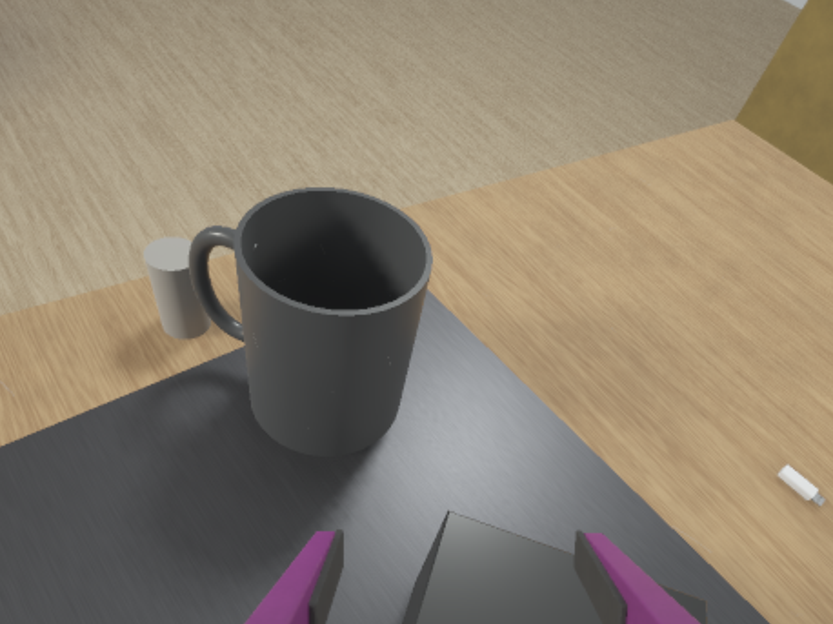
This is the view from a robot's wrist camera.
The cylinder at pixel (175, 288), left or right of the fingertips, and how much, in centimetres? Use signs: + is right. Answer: -15.2
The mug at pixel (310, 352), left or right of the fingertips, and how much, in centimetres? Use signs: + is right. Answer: -6.1
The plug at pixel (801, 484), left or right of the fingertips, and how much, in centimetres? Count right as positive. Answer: 23.8
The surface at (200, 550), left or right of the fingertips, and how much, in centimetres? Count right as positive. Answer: -12.1
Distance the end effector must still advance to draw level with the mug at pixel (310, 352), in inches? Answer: 4.9
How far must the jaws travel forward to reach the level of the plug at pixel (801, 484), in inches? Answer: 8.8
